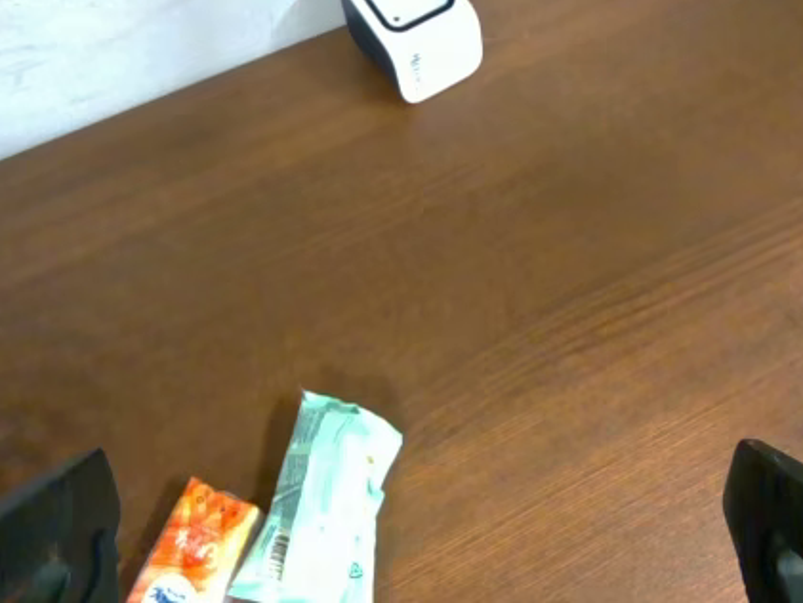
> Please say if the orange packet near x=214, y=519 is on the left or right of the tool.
Left
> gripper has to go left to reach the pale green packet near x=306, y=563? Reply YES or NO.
YES
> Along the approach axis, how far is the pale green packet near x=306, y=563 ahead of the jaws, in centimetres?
Roughly 16.1 cm
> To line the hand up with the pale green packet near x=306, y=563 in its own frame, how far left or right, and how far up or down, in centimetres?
6.5 cm left, then 22.8 cm down
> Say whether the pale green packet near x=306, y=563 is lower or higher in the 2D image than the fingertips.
Lower
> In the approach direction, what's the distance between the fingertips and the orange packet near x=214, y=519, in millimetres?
Roughly 185 mm
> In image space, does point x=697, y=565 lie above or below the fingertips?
Below
